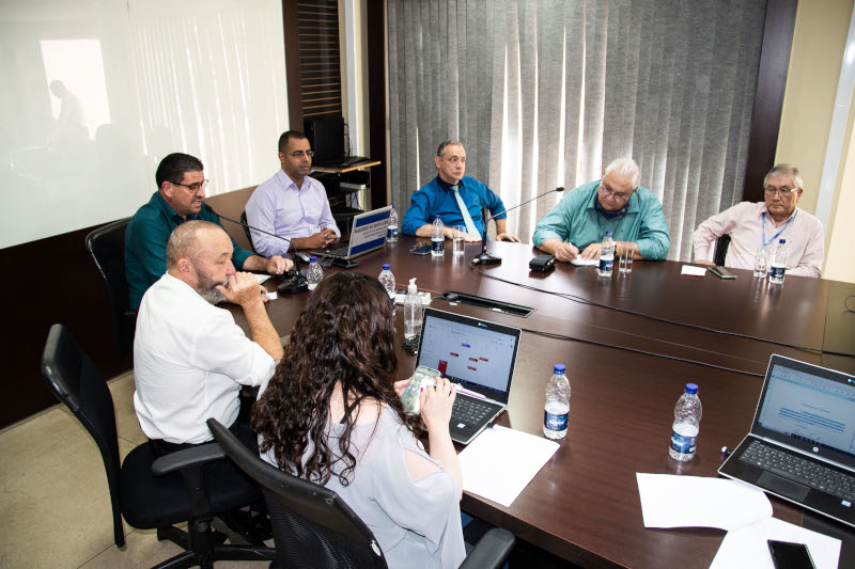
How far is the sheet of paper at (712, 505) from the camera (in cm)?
144.2
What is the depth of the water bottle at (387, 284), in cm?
282.8
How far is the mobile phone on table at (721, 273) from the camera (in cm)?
305.7
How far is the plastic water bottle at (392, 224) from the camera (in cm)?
373.4
